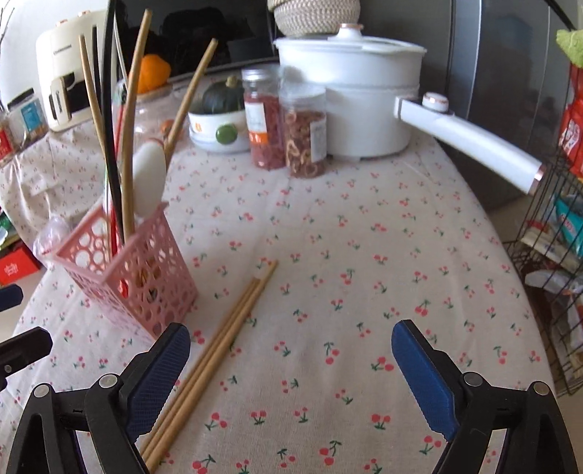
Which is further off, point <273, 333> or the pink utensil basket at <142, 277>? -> point <273, 333>
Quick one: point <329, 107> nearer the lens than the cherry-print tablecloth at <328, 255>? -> No
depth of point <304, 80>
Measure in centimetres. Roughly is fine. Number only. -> 31
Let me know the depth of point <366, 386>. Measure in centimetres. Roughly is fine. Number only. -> 17
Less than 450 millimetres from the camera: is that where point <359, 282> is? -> Yes
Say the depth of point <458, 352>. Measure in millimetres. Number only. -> 179
